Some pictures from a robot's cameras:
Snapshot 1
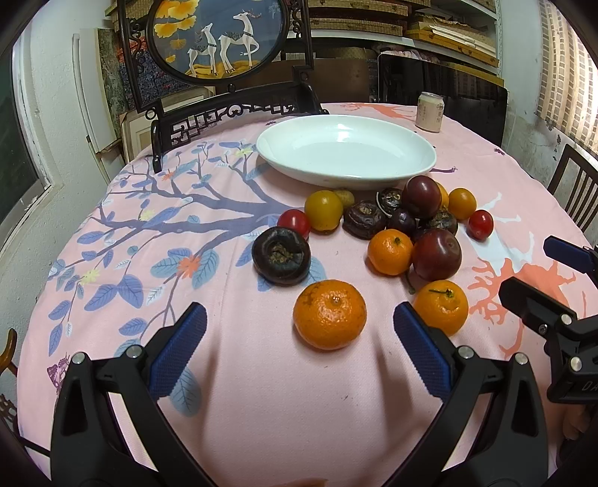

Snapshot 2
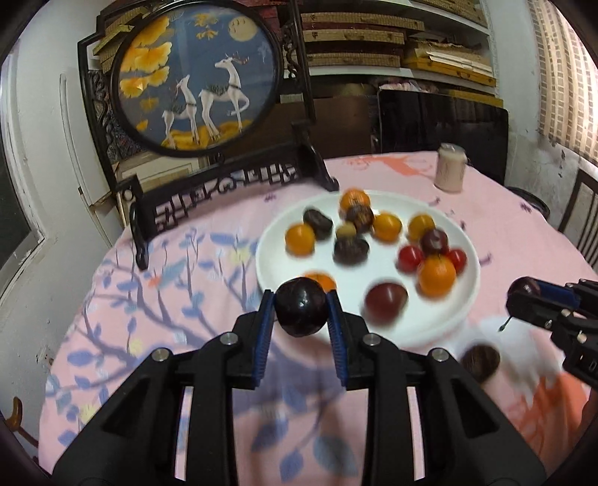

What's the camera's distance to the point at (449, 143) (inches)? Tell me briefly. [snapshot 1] 14.7 inches.
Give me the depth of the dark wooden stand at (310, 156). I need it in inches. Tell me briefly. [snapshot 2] I'd estimate 17.3 inches.
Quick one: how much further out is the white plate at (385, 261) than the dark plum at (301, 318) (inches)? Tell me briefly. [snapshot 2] Something like 6.0 inches.
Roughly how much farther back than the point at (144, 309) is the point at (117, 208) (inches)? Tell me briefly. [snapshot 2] It's 34.1 inches farther away.
